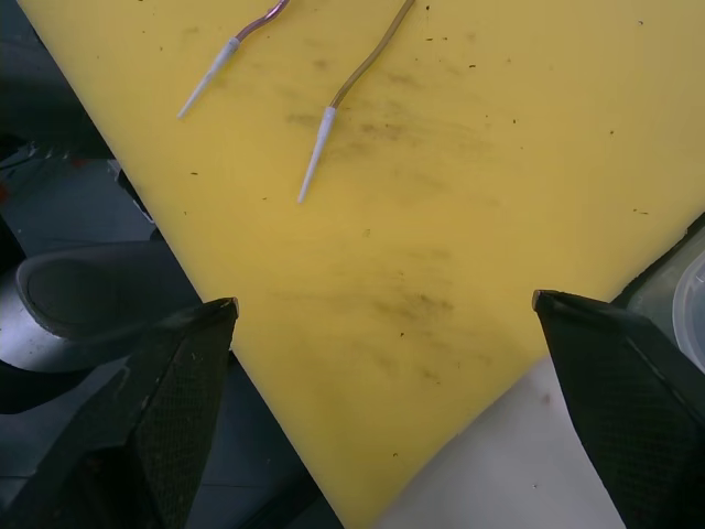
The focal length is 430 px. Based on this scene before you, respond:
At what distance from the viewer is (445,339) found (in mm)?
163

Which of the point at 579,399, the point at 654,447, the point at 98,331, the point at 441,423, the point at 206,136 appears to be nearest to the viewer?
the point at 654,447

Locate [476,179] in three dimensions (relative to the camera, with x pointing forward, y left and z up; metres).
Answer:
(0.179, -0.052, 0.035)

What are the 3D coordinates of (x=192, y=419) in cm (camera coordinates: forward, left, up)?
(7.5, 2.8, -2.8)

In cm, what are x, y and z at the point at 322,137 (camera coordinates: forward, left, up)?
(18.1, 1.3, 5.3)

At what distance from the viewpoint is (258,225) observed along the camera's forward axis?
17.3cm

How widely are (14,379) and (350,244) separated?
0.944ft

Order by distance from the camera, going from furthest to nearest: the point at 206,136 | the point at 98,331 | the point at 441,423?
the point at 98,331
the point at 206,136
the point at 441,423

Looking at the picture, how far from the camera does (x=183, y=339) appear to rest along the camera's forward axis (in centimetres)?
7.3

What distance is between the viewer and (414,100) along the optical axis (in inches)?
7.37

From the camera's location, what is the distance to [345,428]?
15.4 cm

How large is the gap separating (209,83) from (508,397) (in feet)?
0.597

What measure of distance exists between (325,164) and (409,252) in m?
0.051

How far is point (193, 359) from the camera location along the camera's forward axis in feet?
0.251

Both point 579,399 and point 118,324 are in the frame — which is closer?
point 579,399

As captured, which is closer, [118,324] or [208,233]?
[208,233]

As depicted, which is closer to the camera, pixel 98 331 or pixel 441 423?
pixel 441 423

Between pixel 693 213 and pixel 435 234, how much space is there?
112mm

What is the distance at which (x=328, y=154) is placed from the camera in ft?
0.593

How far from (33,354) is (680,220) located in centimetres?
38.4

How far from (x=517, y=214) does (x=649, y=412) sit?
0.121 metres

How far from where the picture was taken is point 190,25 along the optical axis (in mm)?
194

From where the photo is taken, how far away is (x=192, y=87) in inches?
7.35
